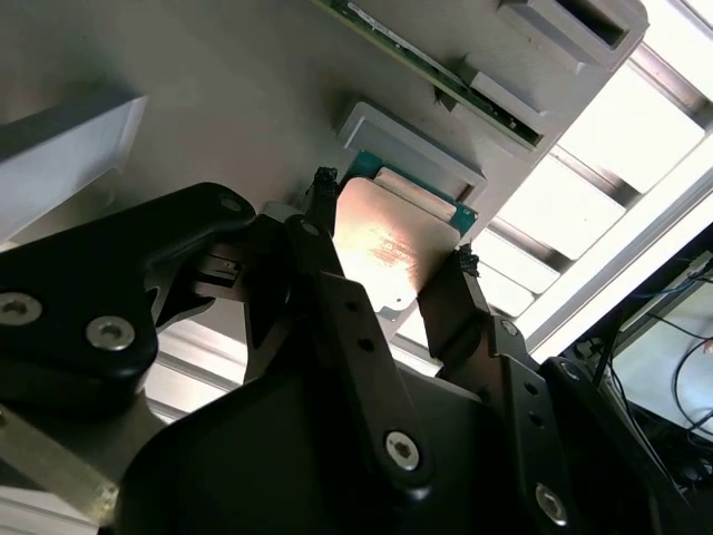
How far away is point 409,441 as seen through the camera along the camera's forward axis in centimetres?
6.5

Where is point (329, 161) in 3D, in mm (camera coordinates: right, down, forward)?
(-10, -41, 175)

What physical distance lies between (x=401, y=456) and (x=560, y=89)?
14.9 cm

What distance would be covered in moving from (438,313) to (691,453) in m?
1.913

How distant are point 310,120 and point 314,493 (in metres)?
0.137

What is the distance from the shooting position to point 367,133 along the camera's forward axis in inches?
6.19

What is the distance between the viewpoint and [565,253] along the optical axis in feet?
0.671

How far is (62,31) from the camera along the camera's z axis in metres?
0.152

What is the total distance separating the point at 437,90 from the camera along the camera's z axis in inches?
6.21

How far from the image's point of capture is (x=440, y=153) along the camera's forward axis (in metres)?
0.161

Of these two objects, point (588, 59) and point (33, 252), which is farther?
point (588, 59)

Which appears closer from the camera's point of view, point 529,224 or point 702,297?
point 529,224

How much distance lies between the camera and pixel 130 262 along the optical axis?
78 millimetres

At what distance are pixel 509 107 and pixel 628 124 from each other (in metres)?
0.067

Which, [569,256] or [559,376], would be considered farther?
[569,256]

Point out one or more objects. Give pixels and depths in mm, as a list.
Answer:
- cpu [383, 251]: 148 mm

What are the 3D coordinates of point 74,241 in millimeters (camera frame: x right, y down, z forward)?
(-49, -4, 76)

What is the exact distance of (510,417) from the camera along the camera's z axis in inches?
3.19
